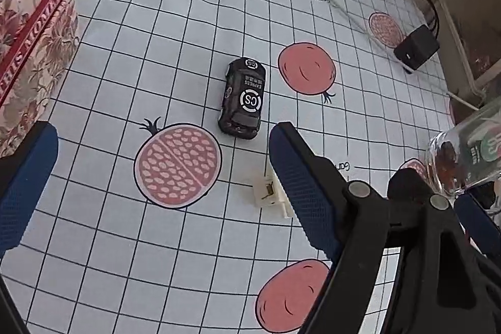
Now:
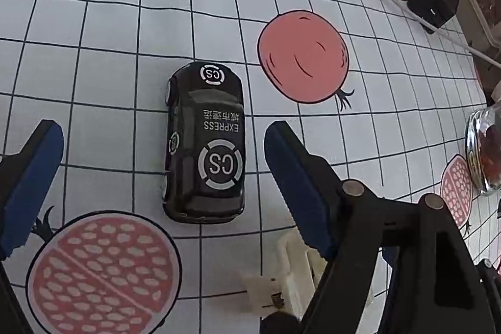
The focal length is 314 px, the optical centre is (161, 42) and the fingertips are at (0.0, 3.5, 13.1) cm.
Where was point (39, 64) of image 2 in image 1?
[159, 46]
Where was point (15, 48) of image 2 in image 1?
[146, 35]
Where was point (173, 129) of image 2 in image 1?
[228, 87]
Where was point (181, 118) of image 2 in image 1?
[233, 80]
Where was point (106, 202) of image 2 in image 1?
[188, 119]
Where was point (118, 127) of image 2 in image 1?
[199, 84]
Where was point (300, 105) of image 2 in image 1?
[298, 94]
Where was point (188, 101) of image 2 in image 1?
[238, 72]
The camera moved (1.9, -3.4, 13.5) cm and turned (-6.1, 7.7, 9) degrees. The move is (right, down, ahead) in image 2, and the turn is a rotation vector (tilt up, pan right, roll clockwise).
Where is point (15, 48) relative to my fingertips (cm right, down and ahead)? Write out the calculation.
Same point in image 1: (146, 35)
Lens distortion: too large to triangulate
Depth ≈ 14.8 cm
Right of the camera ≈ -7.4 cm
Down from the camera ≈ 0.3 cm
From the fingertips = (right, down, depth) − fingertips = (-7.4, 0.3, 14.8) − (0.0, 3.5, 13.1) = (-7.4, -3.2, 1.7) cm
Would closing now pinch that exact spot? no
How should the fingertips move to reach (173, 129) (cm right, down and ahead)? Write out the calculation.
Same point in image 1: (228, 87)
Lens distortion: small
Without the rotation = (228, 87) rotated by (6.1, -7.7, -9) degrees = (188, 45)
Shift in y = 45 − 129 = -84 px
Pixels from centre = 45 − 42 = 3 px
Depth = (focal length × move down − pixels from centre × move ahead) / shift = (314 × (-3.4) − 3 × 13.5) / (-84) = (-1067.6 − 40.5) / (-84) = -1108.1 / (-84) = 13.2 cm
Right of the camera = (x − centre x) × depth / focal length = (173 − 161) × 13.2 / 314 = 0.5 cm
Down from the camera = (y − centre y) × depth / focal length = (129 − 42) × 13.2 / 314 = 3.7 cm
From the fingertips = (right, down, depth) − fingertips = (0.5, 3.7, 13.2) − (0.0, 3.5, 13.1) = (0.5, 0.2, 0.1) cm
Would closing now pinch that exact spot? yes
